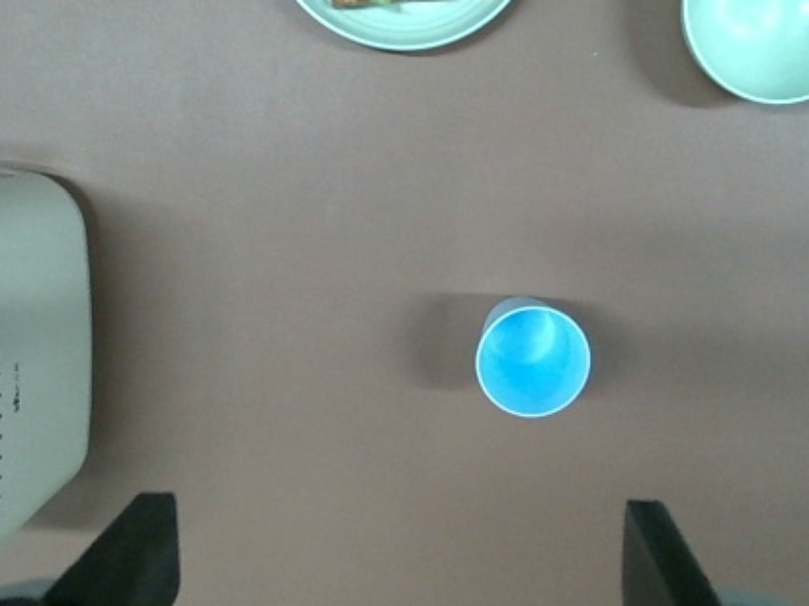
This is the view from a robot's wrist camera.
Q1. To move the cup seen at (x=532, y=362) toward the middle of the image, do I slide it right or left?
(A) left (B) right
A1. A

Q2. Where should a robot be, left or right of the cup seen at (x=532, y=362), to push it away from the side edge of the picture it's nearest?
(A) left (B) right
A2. B

